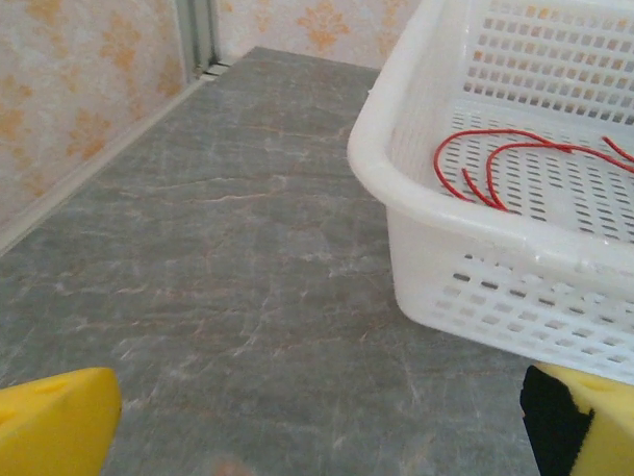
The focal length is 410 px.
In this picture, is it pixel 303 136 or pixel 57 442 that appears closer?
pixel 57 442

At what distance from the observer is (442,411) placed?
0.606ft

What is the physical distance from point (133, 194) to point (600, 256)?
264 millimetres

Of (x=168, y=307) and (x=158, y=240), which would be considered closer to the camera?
(x=168, y=307)

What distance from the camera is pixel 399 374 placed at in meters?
0.196

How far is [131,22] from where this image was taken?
38.7 centimetres

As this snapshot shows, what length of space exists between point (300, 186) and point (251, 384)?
152mm

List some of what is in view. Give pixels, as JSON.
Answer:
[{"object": "red cables", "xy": [489, 173]}]

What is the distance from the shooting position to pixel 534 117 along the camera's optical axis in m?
0.384

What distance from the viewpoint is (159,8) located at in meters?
0.420

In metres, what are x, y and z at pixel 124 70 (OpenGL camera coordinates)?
(-0.188, 0.163, -0.393)

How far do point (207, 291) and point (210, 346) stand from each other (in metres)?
0.035

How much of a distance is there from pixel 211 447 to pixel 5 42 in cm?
30.2

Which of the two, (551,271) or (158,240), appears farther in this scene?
(158,240)

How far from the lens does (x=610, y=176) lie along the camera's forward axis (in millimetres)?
326

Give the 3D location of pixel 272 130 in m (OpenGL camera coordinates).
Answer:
(-0.038, 0.092, -0.350)

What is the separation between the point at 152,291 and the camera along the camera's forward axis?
22.0 cm

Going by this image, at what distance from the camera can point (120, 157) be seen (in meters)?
0.307
